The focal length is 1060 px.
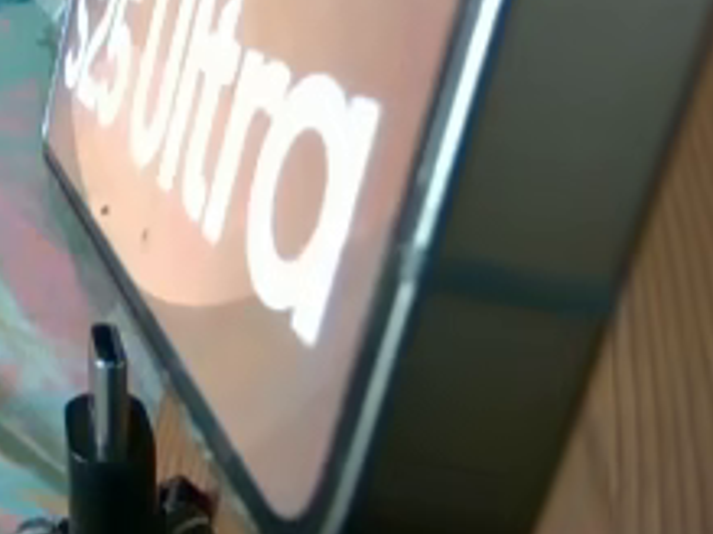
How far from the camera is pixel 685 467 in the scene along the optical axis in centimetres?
40.2

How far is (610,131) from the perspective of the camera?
3.9 centimetres

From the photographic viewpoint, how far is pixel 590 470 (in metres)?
0.423

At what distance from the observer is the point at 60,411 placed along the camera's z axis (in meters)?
1.098

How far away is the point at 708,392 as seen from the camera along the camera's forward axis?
0.418 meters
